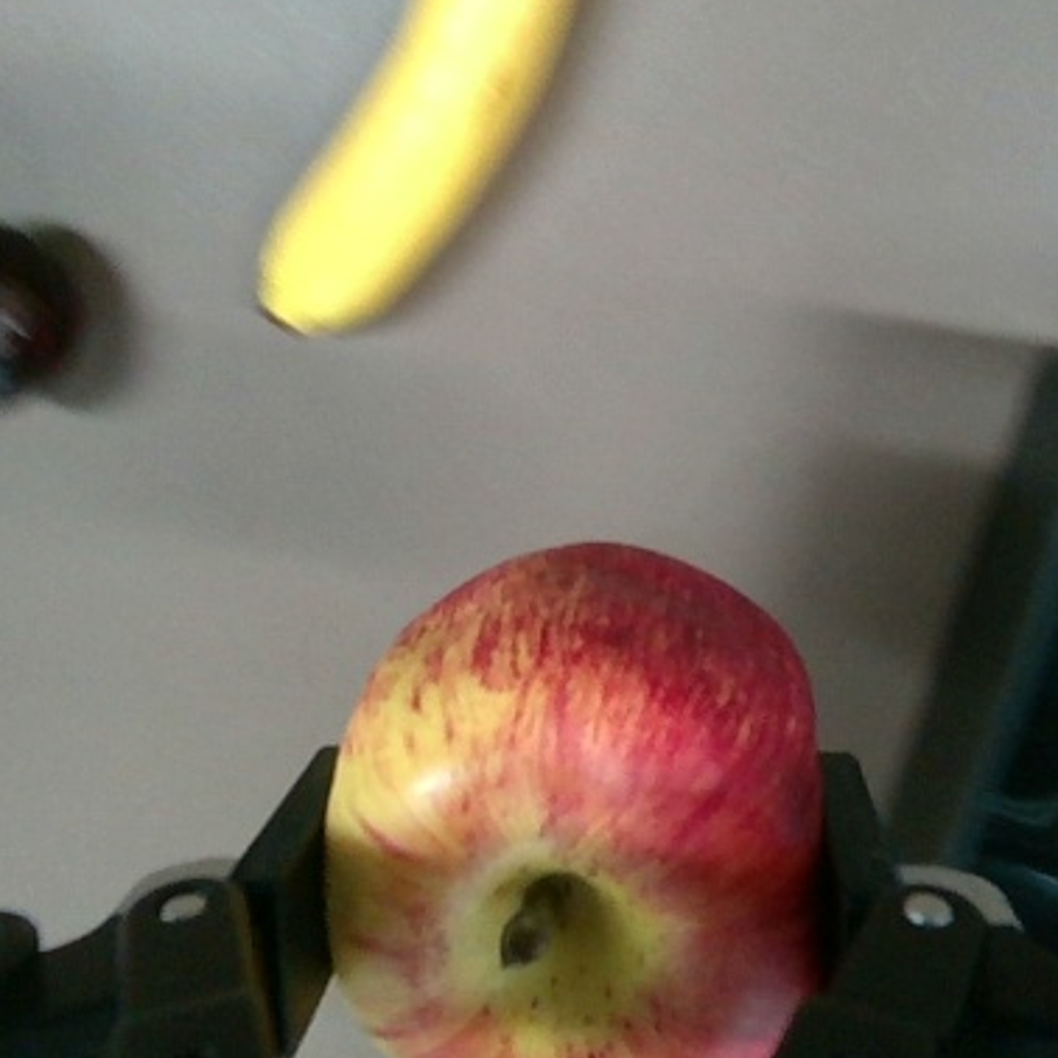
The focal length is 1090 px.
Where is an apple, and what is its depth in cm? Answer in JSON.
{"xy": [577, 804], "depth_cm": 12.2}
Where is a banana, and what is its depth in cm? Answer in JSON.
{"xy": [440, 113], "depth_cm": 28.9}
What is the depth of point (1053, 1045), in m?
0.102
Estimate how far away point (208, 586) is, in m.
0.379
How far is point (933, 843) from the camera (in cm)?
28.5
